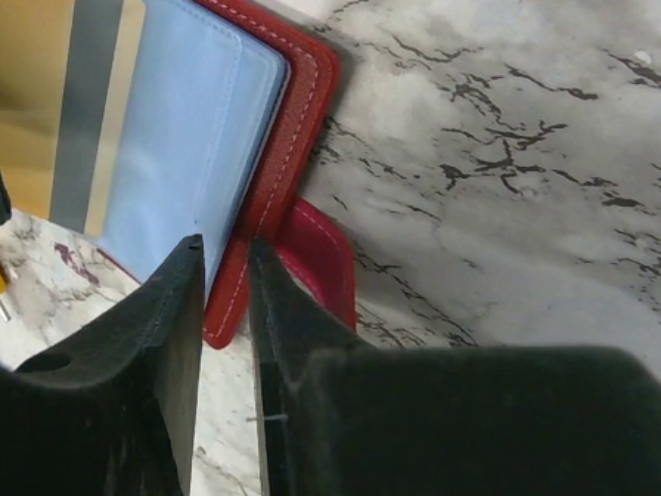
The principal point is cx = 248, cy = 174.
In the camera's frame, with x right, y down, z forward, what is the (x, y, z) position of the tan-gold credit card in centimetres?
(-5.5, -3.7, 15.6)
